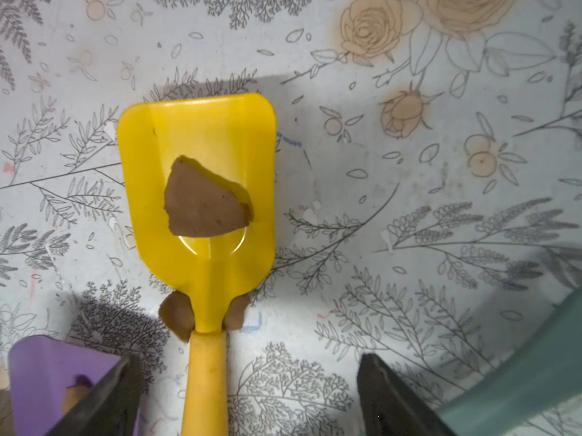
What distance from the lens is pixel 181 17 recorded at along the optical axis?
135mm

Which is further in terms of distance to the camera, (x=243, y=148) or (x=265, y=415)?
(x=265, y=415)

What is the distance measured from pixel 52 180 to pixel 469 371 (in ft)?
0.755

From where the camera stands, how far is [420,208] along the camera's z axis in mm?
138

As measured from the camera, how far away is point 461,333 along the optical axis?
14.1cm

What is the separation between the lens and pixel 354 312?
5.58 inches

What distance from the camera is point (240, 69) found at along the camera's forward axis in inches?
5.34

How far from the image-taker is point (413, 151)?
0.446 feet

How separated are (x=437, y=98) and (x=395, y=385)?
11.0 cm

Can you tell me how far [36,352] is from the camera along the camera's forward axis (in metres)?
0.128

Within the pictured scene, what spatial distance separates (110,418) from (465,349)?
0.470ft

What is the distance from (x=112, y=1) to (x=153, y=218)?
113 millimetres

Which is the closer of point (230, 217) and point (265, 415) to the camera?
point (230, 217)

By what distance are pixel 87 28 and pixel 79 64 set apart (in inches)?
0.73

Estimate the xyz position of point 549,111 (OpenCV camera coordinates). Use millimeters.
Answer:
(105, -42, 133)

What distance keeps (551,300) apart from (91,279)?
0.725 ft

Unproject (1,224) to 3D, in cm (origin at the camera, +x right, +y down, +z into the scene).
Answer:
(-17.4, 0.4, 14.6)

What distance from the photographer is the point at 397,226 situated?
138 mm

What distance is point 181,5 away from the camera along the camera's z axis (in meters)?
0.135

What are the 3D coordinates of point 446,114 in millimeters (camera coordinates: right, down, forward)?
(67, -43, 134)
